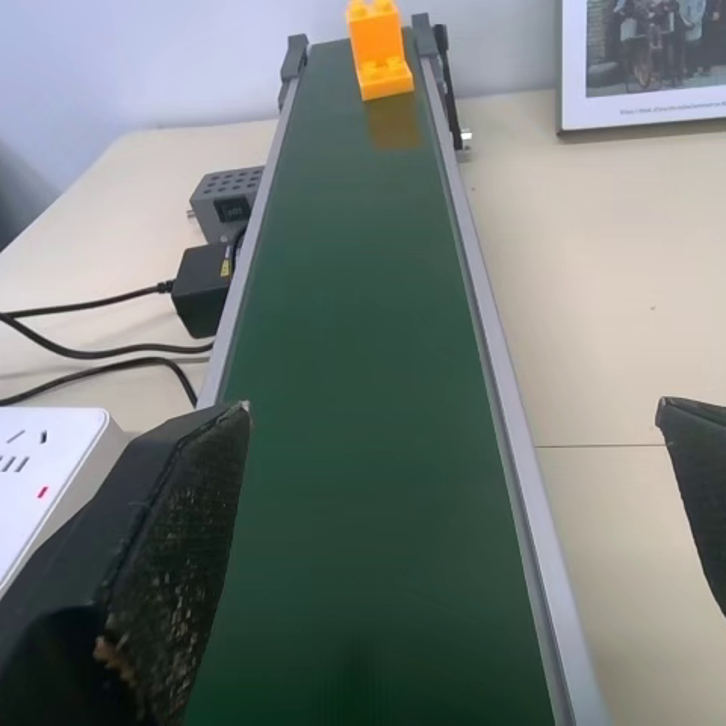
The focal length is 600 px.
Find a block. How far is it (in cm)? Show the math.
Position in the image: (377, 49)
Endpoints: (353, 52), (403, 42)
Span in pixels = sqrt((403 - 353)^2 + (52 - 42)^2) = 51 px
Real span: about 3.4 cm
Distance = focal length * real span / span in pixels = 600 * 3.4 / 51 = 40.0 cm
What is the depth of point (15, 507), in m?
0.23
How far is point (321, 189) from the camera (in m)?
0.30
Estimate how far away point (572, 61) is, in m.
0.44
